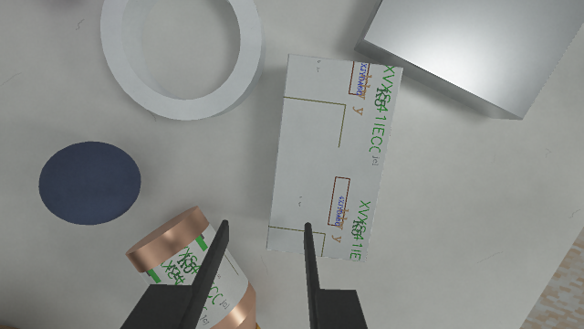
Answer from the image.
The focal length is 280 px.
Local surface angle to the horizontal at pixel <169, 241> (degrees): 31
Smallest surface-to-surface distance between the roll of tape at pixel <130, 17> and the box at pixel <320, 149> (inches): 0.7
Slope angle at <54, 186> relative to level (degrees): 11
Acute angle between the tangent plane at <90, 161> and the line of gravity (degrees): 37
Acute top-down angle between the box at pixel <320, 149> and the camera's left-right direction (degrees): 83
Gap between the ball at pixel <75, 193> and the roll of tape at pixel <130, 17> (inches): 1.4
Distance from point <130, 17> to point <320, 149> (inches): 5.9
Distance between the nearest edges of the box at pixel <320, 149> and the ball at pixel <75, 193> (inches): 3.7
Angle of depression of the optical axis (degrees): 79
